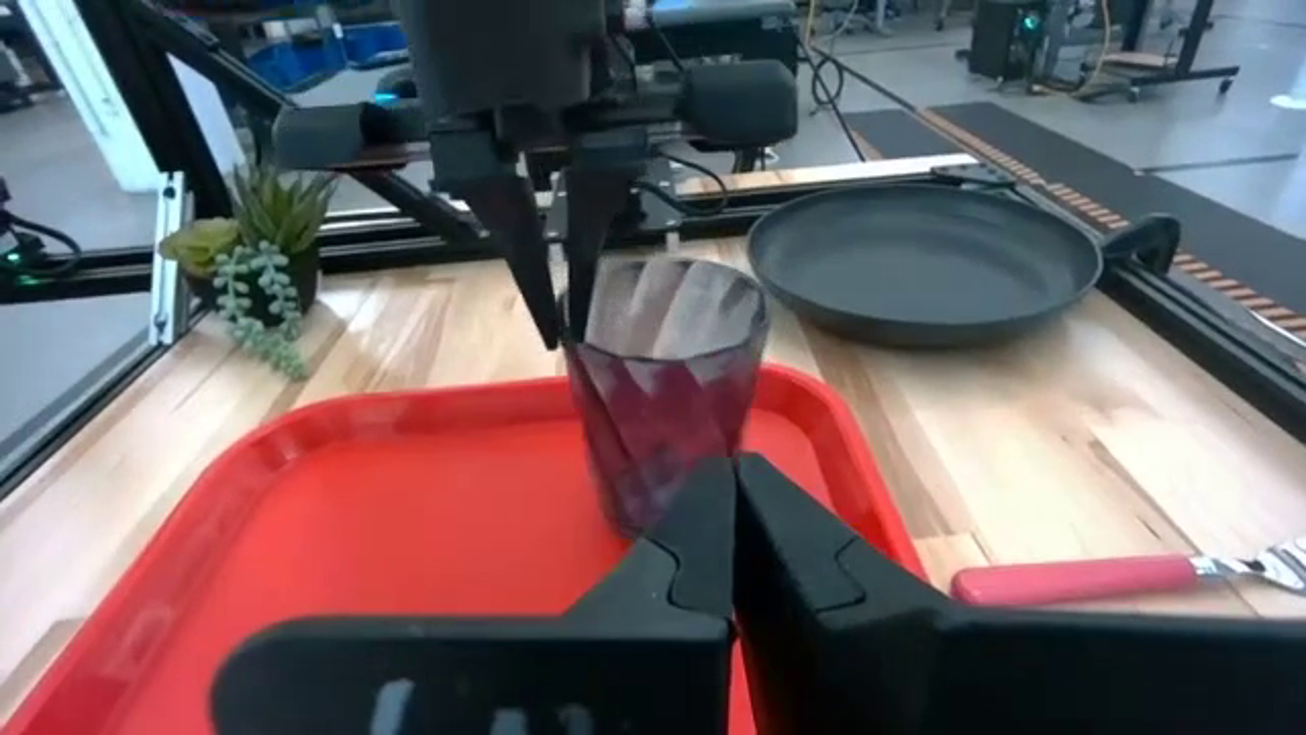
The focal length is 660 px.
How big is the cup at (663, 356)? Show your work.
True span: about 12.5 cm
Edges: (624, 527), (686, 259)
Span in pixels = sqrt((686 - 624)^2 + (527 - 259)^2) = 275 px
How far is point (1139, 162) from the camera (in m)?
2.938
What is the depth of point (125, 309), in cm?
61.3
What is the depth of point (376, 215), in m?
0.669
